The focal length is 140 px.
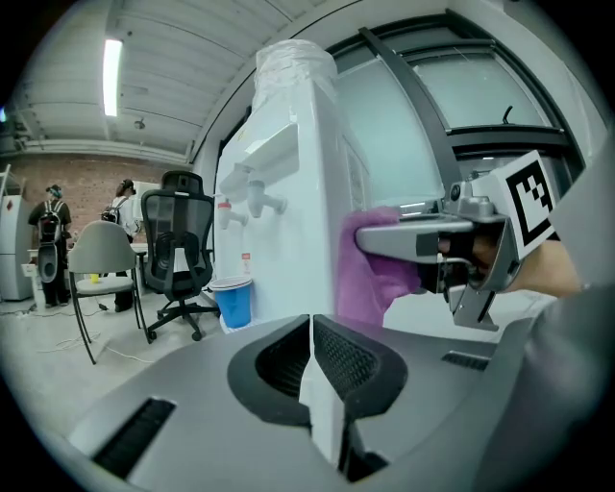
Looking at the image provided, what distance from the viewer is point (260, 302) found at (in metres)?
0.23

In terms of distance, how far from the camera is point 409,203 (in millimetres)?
625

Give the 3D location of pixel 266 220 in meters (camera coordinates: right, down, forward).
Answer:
(-0.068, -0.040, 0.228)

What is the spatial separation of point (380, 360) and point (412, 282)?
10.9 centimetres

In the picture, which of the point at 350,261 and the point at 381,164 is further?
the point at 381,164

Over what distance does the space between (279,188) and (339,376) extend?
0.23 meters

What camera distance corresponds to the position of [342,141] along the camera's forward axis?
0.20 meters

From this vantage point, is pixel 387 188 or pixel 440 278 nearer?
pixel 440 278

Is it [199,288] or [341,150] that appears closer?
[341,150]

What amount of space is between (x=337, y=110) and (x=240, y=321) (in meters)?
0.41

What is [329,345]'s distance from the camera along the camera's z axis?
0.270ft

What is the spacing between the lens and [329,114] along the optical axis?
0.562 ft

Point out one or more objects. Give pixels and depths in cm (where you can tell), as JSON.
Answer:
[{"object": "grey chair", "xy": [97, 253]}, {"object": "black office chair", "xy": [177, 240], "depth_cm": 73.4}, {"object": "white taps", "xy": [257, 197], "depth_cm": 17.1}]

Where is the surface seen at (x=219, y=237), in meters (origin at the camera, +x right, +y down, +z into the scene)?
(-0.197, -0.016, 0.293)

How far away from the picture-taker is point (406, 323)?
12.99 inches

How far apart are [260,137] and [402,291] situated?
274mm

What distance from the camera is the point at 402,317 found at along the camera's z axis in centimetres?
36.2

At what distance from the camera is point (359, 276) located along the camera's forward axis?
13.8 cm
